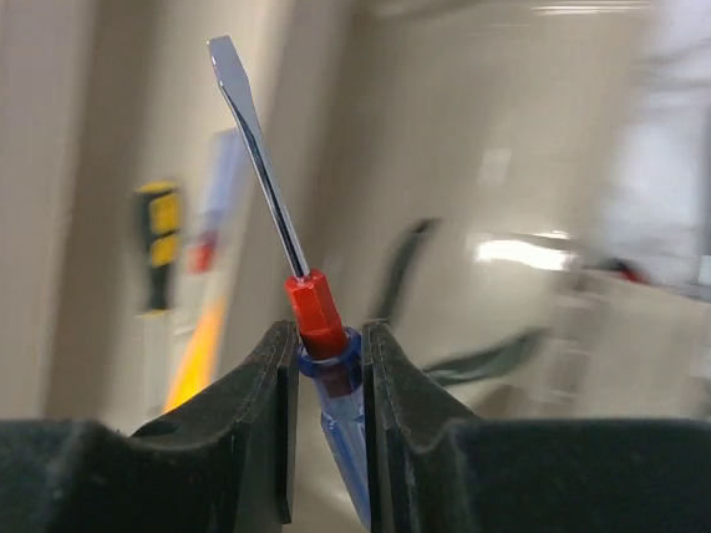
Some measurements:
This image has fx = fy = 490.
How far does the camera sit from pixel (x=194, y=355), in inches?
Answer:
Approx. 11.0 in
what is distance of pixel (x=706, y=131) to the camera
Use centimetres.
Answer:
Approx. 26.2 cm
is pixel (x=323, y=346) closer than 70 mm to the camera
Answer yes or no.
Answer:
No
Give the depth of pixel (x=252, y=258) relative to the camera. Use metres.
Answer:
Approx. 0.242 m
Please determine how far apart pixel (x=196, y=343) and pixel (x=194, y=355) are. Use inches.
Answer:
Approx. 0.3 in
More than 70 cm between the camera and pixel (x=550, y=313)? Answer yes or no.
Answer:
No
